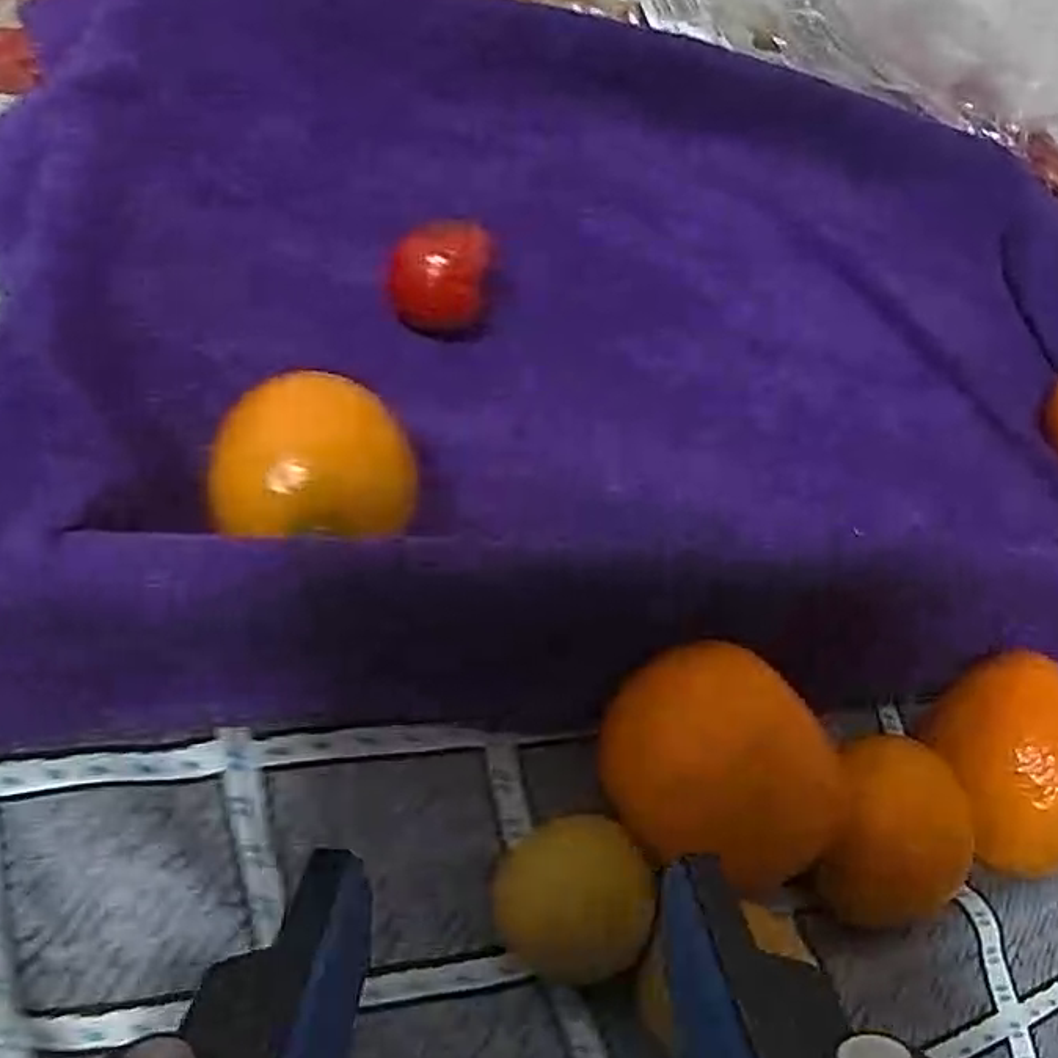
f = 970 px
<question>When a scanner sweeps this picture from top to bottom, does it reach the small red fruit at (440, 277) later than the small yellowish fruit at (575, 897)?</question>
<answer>no</answer>
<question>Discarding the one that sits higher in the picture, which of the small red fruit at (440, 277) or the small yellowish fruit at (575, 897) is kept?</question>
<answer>the small yellowish fruit</answer>
